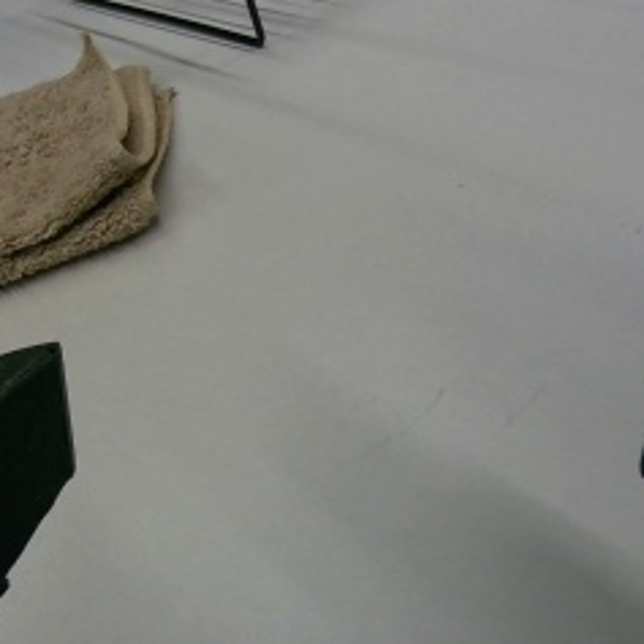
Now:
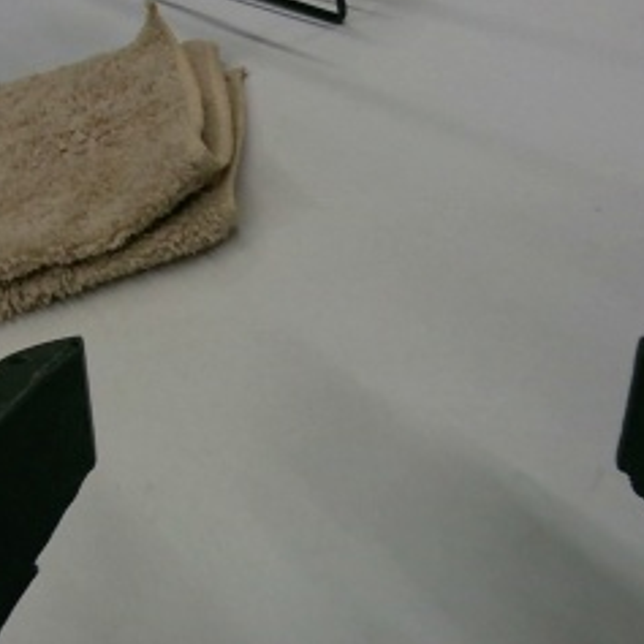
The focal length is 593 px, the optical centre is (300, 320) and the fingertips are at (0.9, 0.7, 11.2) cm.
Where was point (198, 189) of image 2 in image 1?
[120, 184]
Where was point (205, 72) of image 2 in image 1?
[135, 92]
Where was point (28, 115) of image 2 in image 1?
out of view
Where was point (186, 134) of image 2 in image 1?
[109, 138]
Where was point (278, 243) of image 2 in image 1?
[198, 231]
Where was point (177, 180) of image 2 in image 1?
[99, 175]
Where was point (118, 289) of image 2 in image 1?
[53, 275]
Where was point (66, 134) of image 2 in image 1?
[11, 149]
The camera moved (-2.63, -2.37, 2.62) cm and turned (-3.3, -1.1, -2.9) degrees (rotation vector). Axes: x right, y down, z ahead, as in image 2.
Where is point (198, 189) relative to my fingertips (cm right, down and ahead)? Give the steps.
Match in image 1: (120, 184)
Lens distortion: small
With the camera's turn undone = (120, 184) rotated by (3.3, 1.1, 2.9) degrees = (138, 140)
Parallax in x = 138 - 198 = -60 px
Pixels from centre = 138 - 300 = -162 px
Depth = (focal length · move right - pixels from centre · move ahead) / parallax = (593 · (-2.63) - (-162) · 2.62) / (-60) = (-1559.59 - (-424.44)) / (-60) = -1135.15 / (-60) = 18.9 cm
Right of the camera = (x - centre x) · depth / focal length = (198 - 300) · 18.9 / 593 = -3.3 cm
Down from the camera = (y - centre y) · depth / focal length = (189 - 320) · 18.9 / 593 = -4.2 cm
From the fingertips = (right, down, depth) - fingertips = (-3.3, -4.2, 18.9) - (0.9, 0.7, 11.2) = (-4.2, -4.9, 7.7) cm
Would the fingertips close on that exact spot? no
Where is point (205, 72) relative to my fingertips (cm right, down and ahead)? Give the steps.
Match in image 1: (135, 92)
Lens distortion: small
With the camera's turn undone = (135, 92) rotated by (3.3, 1.1, 2.9) degrees = (156, 45)
Parallax in x = 156 - 205 = -49 px
Pixels from centre = 156 - 300 = -144 px
Depth = (focal length · move right - pixels from centre · move ahead) / parallax = (593 · (-2.63) - (-144) · 2.62) / (-49) = (-1559.59 - (-377.28)) / (-49) = -1182.31 / (-49) = 24.1 cm
Right of the camera = (x - centre x) · depth / focal length = (205 - 300) · 24.1 / 593 = -3.9 cm
Down from the camera = (y - centre y) · depth / focal length = (72 - 320) · 24.1 / 593 = -10.1 cm
From the fingertips = (right, down, depth) - fingertips = (-3.9, -10.1, 24.1) - (0.9, 0.7, 11.2) = (-4.8, -10.8, 12.9) cm
Would the fingertips close on that exact spot? no
